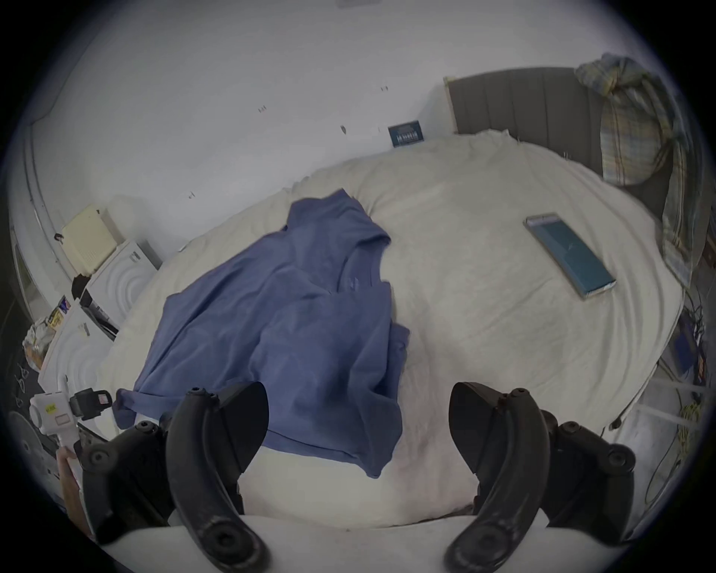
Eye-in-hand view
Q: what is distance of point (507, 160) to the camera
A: 39.2 centimeters
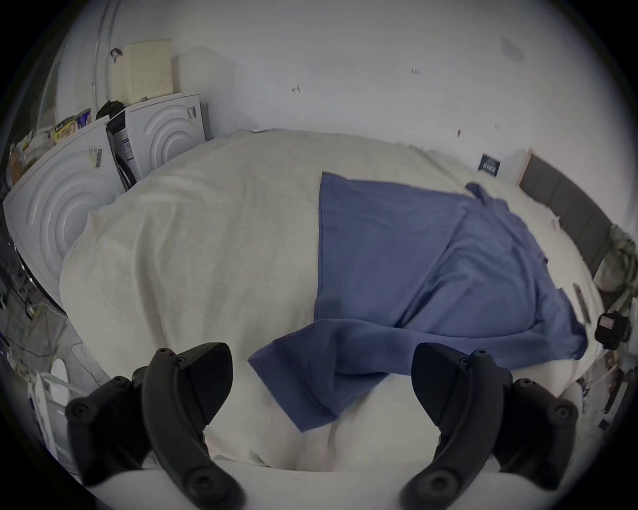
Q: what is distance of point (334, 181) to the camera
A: 37.9 centimeters
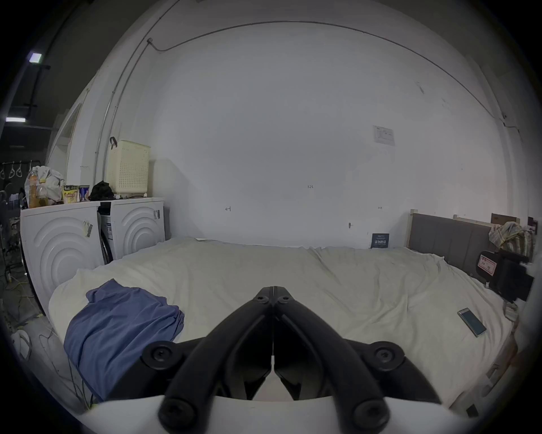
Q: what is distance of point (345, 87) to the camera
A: 103.4 centimeters
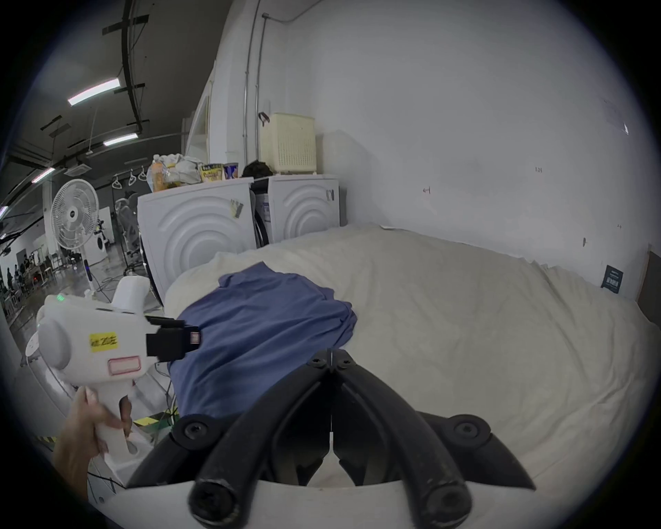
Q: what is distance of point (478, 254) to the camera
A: 68.5 centimeters
